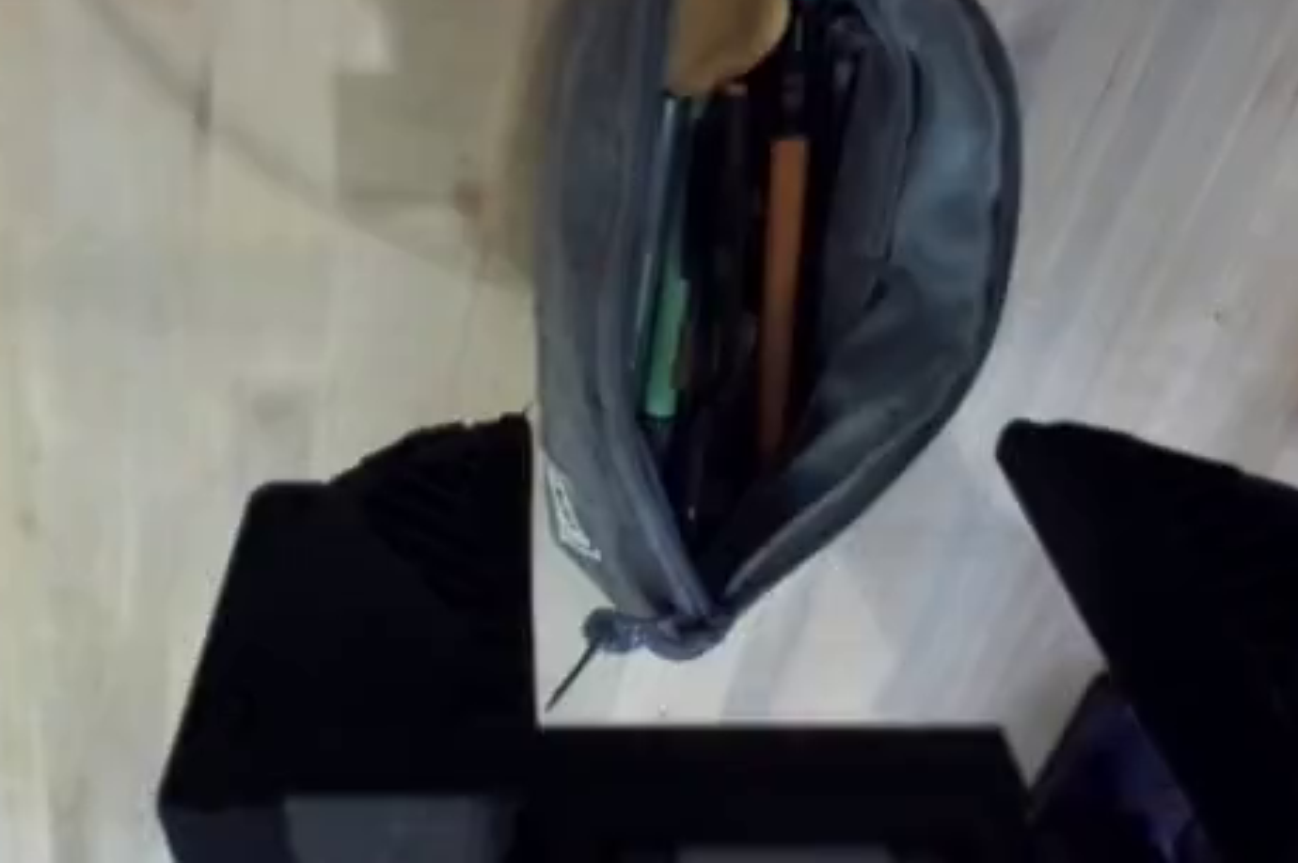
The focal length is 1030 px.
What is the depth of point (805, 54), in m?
0.28
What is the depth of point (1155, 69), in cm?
31.8
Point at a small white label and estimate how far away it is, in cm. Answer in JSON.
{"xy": [574, 537], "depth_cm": 35.1}
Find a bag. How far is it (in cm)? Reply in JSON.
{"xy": [924, 162], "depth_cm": 25.8}
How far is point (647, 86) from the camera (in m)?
0.26
